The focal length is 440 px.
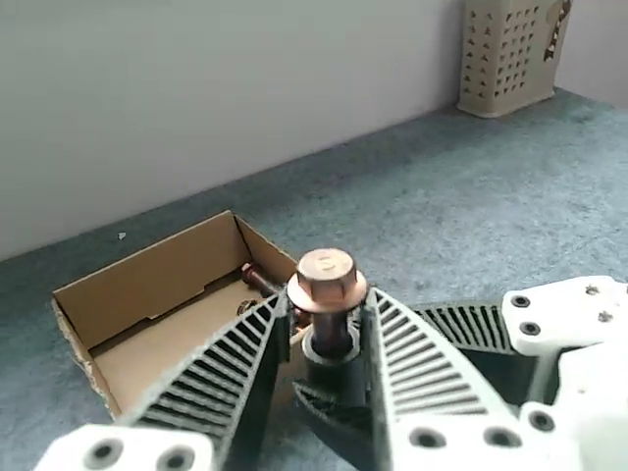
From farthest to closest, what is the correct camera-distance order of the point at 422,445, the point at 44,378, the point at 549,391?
1. the point at 44,378
2. the point at 549,391
3. the point at 422,445

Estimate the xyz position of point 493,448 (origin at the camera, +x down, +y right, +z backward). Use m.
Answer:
(0.034, 0.029, -0.071)

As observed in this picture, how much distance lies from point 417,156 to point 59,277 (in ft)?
1.360

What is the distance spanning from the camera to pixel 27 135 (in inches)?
15.97

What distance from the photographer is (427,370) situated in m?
0.090

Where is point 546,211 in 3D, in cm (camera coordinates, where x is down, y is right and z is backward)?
(-2.3, 23.2, -44.3)

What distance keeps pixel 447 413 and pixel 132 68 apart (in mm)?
440

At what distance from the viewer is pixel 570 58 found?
0.746 meters

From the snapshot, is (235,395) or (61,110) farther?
(61,110)

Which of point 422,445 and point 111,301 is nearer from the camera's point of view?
point 422,445

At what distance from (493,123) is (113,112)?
0.478 m

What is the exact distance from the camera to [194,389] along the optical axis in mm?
92

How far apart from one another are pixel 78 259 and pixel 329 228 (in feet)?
0.811

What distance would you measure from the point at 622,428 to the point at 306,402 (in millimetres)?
76

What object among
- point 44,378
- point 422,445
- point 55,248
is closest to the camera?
point 422,445

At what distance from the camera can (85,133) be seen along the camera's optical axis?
16.95 inches

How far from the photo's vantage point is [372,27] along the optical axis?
0.539 metres

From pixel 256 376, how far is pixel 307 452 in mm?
197

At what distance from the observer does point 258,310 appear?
0.118 metres

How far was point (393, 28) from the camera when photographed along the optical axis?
1.827 feet

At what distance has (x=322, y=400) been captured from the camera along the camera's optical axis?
0.128 metres

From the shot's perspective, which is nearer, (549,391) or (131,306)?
(549,391)

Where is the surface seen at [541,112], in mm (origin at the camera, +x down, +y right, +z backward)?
(-172, 321, -626)
